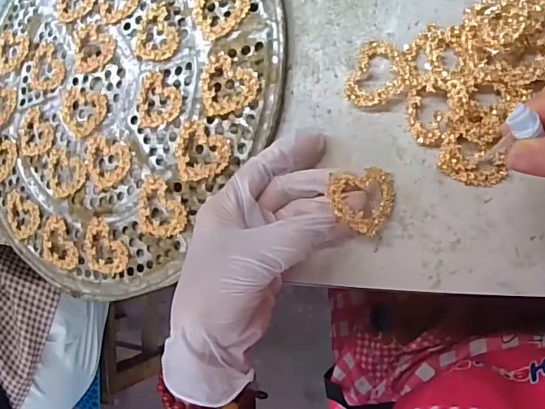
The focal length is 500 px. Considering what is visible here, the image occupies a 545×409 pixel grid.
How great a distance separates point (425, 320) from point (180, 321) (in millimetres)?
244

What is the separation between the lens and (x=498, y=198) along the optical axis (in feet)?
0.996

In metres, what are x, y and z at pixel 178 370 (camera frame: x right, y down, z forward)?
(-0.062, 0.101, 0.298)

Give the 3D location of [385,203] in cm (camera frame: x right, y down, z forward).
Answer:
(7.4, 0.0, 32.4)

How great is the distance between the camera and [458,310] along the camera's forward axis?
0.426 m

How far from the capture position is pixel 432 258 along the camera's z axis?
0.320 meters

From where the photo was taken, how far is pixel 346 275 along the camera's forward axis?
339mm

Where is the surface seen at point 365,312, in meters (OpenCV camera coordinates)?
(0.090, 0.107, 0.482)

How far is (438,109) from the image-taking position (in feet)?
1.036

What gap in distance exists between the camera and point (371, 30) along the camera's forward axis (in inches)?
13.32

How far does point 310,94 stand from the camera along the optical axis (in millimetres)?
352

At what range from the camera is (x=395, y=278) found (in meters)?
0.328

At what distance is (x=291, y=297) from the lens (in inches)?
47.43
